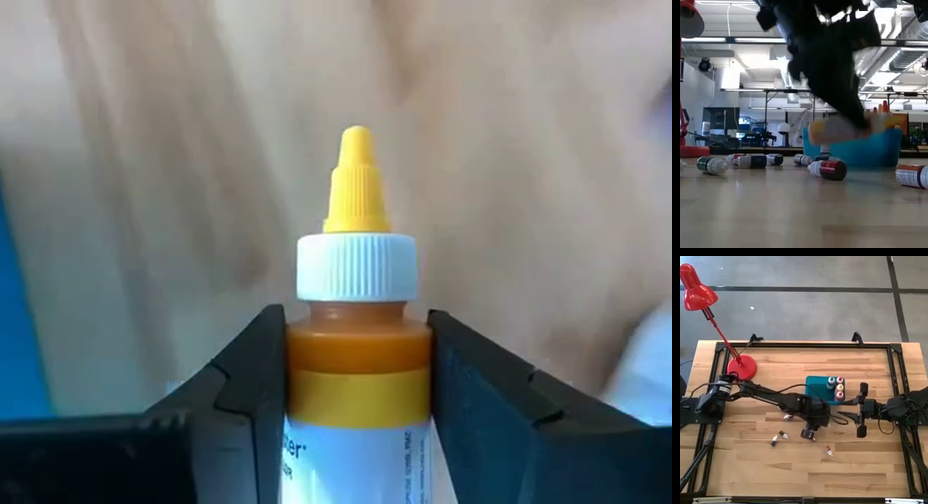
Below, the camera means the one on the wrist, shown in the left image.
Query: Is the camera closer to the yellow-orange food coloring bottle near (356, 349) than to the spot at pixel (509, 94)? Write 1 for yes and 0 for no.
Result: 1
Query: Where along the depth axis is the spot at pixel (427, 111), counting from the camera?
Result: 13.7 cm
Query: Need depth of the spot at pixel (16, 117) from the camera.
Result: 14.8 cm
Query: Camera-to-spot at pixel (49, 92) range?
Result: 14.8 cm
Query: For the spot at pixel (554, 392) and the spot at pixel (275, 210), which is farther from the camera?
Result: The spot at pixel (275, 210)
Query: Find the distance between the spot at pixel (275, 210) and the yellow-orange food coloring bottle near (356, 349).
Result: 6.3 cm
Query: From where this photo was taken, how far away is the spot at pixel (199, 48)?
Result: 14.5 cm
